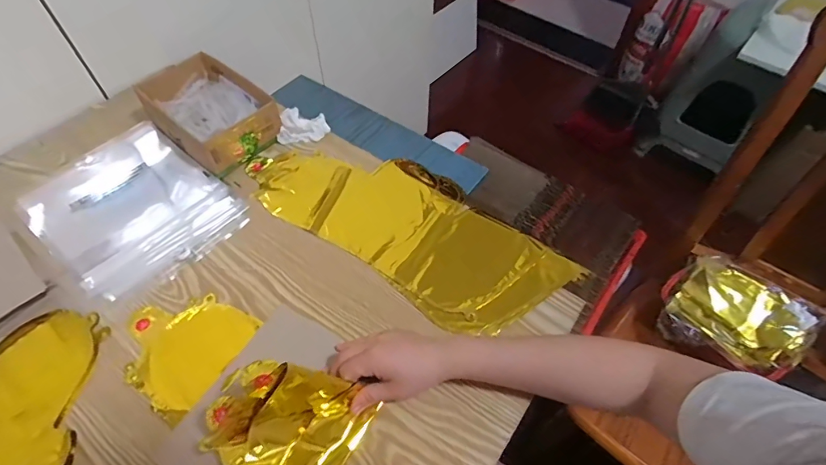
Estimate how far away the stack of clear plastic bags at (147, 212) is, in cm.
59.2
